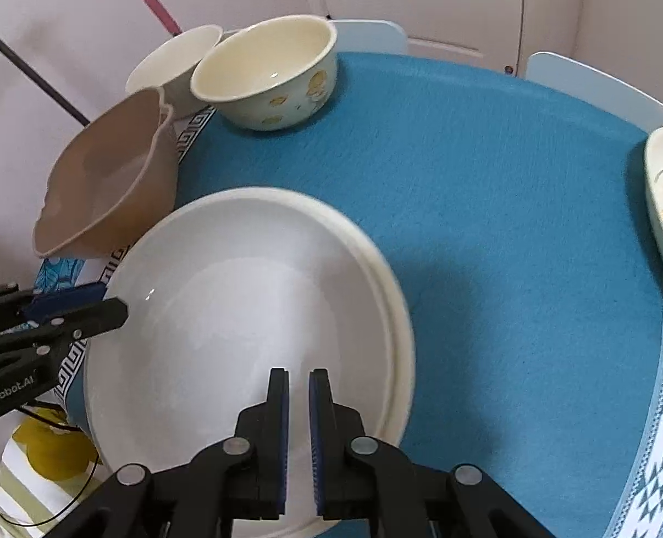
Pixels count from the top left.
| distant one of the spot at (399, 55), the white plate at (239, 304) | The spot at (399, 55). |
| the table at (514, 184) vs the spot at (424, 85) farther | The spot at (424, 85). |
| distance camera to the spot at (23, 278) | 527 mm. |
| straight-line distance the table at (514, 184) to the white plate at (239, 304) | 168 mm. |
| the spot at (322, 129) camera range | 221 mm. |
| the spot at (375, 118) z-depth | 213 mm. |
| distance from camera to the spot at (480, 329) | 149 mm. |
| depth reading for the spot at (54, 83) | 460 mm. |
